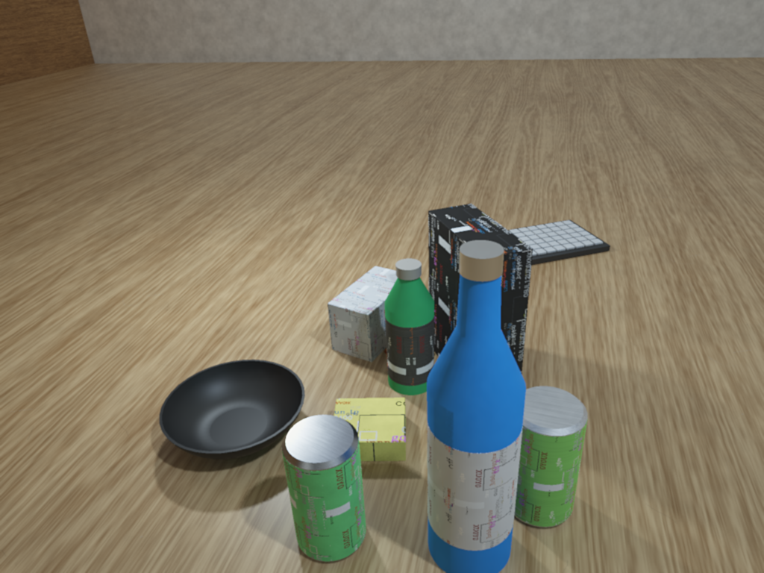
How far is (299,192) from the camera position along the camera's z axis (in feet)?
4.67

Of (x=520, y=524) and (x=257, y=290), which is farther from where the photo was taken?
(x=257, y=290)

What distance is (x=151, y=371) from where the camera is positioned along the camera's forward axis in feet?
2.64

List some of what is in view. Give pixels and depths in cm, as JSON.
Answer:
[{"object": "bowl", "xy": [232, 409], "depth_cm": 72.1}, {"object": "can", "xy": [549, 456], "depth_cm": 51.0}]

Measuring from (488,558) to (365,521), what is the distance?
0.13 metres

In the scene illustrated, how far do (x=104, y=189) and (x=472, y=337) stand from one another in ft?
4.47

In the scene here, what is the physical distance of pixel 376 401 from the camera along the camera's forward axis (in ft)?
2.25

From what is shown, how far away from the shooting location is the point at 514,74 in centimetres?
274.2

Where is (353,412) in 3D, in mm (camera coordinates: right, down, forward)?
(-33, 144, 669)

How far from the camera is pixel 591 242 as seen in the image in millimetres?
1064

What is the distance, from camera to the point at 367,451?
634 millimetres

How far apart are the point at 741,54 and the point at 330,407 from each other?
3099mm

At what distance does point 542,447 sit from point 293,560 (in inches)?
9.78

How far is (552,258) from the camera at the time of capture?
1.04 m

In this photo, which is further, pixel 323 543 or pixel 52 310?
pixel 52 310

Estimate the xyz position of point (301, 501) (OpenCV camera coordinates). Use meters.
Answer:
(-0.069, 0.183, 0.501)

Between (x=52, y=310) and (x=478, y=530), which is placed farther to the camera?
(x=52, y=310)

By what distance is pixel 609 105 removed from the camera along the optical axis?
209.4 cm
